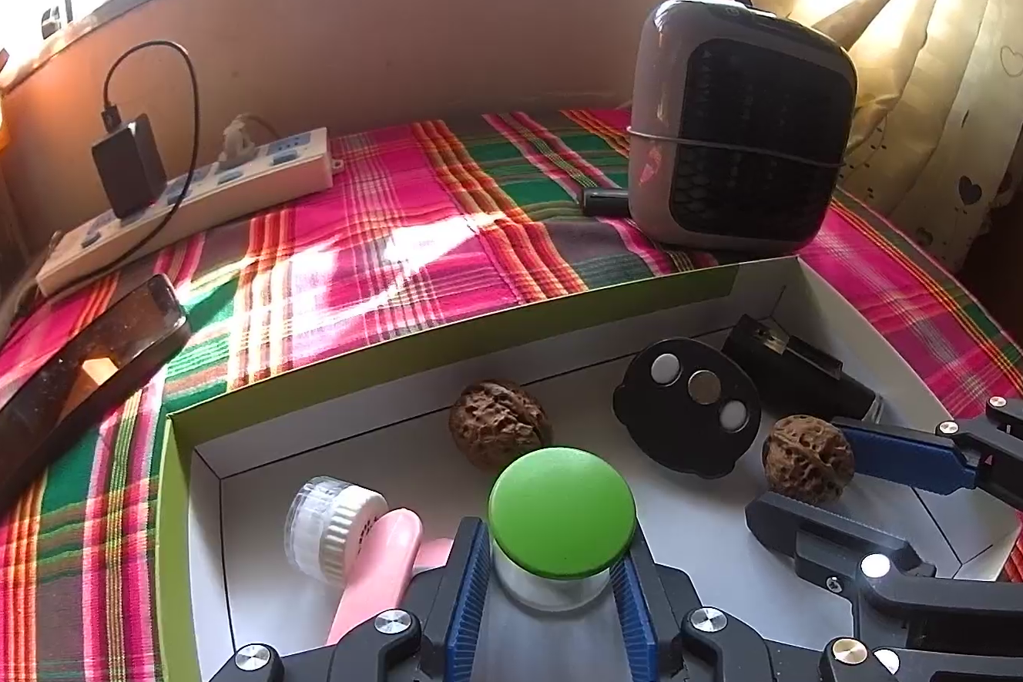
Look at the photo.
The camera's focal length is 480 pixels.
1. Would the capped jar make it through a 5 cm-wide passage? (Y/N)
Y.
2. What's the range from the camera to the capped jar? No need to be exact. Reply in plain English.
10 cm, roughly.
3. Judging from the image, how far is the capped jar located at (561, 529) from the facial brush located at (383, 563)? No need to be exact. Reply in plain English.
I get 4 cm.
